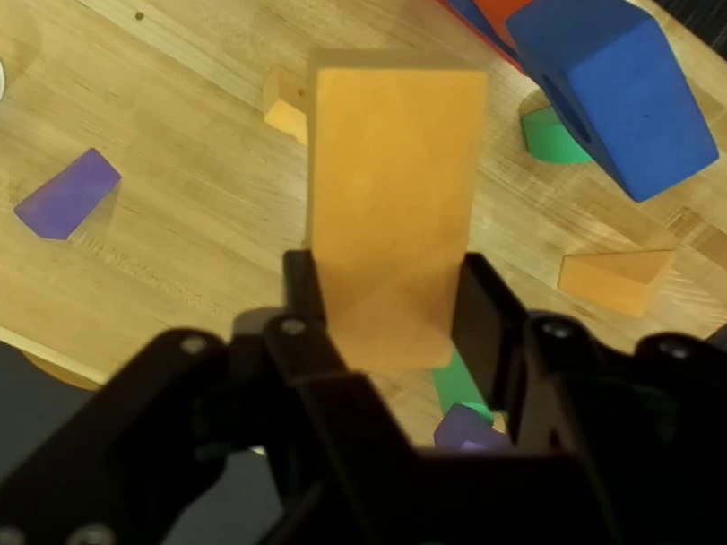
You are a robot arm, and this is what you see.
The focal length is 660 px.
Q1. Do you know how wide the purple block at pixel column 67, row 195 is?
A1. 44 millimeters

Q2. Could you tell me how long the purple block at pixel column 67, row 195 is in the real world?
A2. 90 millimeters

Q3. hey which is further back, the red-and-blue tower at pixel column 590, row 52 or the orange block at pixel column 398, row 205
A3. the red-and-blue tower

